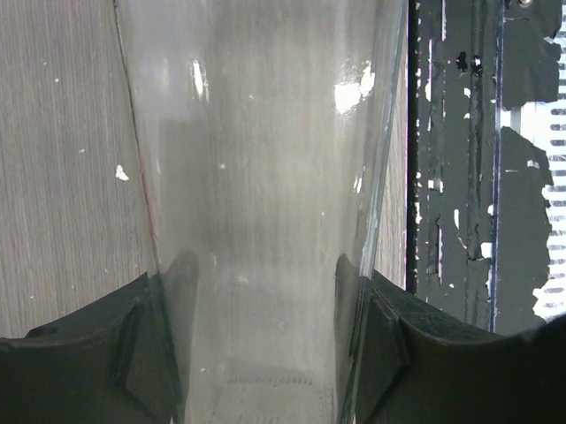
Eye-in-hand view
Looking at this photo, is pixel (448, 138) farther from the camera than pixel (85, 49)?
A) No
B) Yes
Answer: B
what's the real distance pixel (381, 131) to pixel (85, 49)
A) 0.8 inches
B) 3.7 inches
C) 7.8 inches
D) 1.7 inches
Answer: C
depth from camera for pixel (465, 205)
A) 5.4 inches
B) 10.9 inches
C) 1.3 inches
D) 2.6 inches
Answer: B
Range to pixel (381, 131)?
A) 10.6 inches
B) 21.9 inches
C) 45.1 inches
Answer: A
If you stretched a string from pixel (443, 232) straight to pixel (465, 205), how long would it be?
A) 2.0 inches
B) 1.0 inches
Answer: B
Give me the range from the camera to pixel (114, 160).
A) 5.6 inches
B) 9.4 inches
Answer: B
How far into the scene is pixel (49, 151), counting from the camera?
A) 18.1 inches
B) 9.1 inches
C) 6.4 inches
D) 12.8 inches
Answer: B
